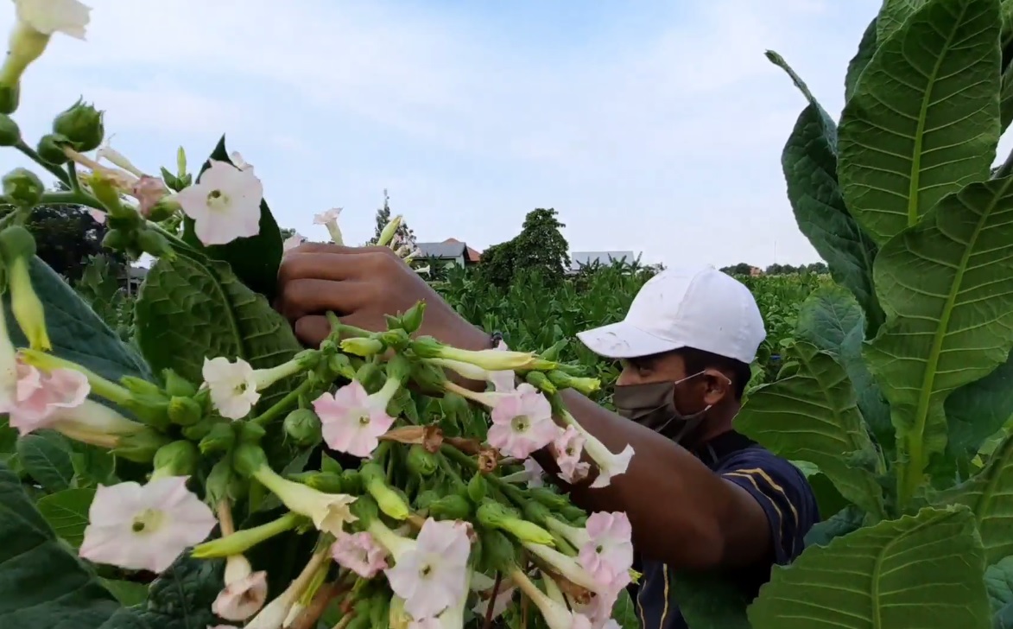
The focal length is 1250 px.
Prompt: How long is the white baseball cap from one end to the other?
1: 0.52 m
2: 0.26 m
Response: 2

